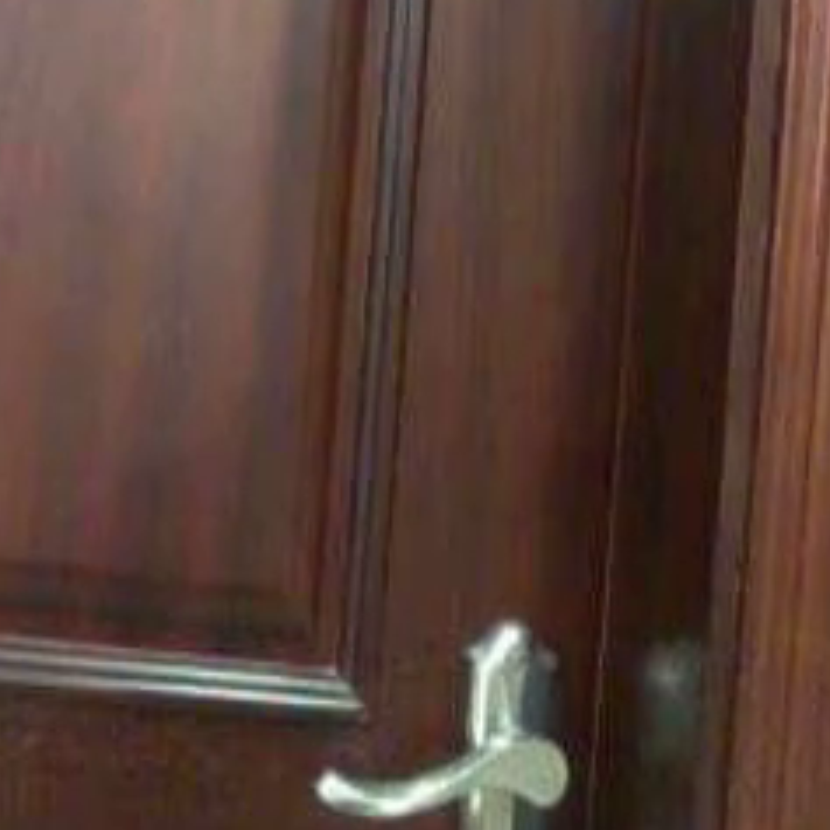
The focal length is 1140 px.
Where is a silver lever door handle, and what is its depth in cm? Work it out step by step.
Pixel: (520, 765)
Opposite edges: (316, 787), (564, 769)
Size in pixels = sqrt((564 - 316)**2 + (787 - 769)**2) = 249 px
Physical size ~ 11.2 cm
Depth = focal length * physical size / size in pixels = 1140 * 11.2 / 249 = 51.3 cm
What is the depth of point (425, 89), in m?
0.545
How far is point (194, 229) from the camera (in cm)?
52.9
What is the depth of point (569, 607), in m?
0.549
